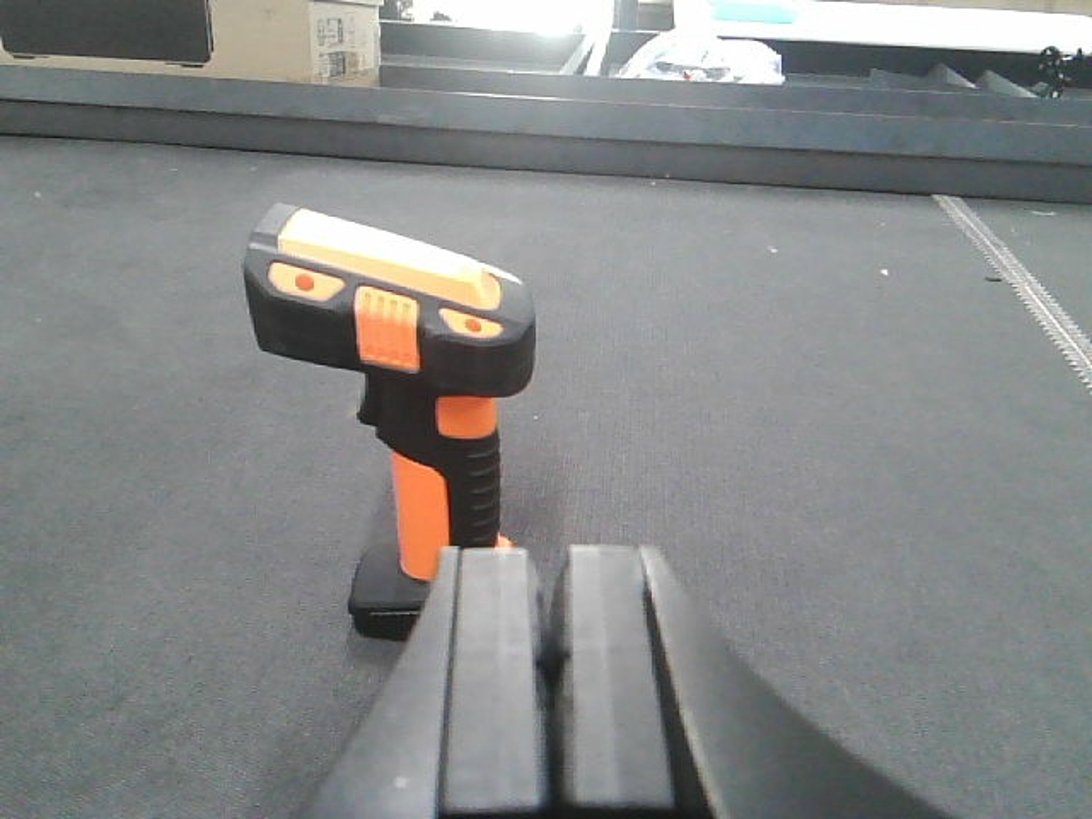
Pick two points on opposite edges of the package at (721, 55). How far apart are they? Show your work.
Real size ≈ 26.6 cm
Edge pixels: (636, 51), (779, 59)
Size in the image = √((779 − 636)² + (59 − 51)²) = 143 px
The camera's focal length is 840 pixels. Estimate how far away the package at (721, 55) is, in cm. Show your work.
Distance from the camera = focal length × real size / size in the image = 840 × 26.6 / 143 = 156.3 cm
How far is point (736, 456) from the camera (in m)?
0.495
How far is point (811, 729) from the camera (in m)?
0.078
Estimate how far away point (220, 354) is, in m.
0.585
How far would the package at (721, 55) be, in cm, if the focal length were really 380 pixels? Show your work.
Distance from the camera = focal length × real size / size in the image = 380 × 26.6 / 143 = 70.7 cm
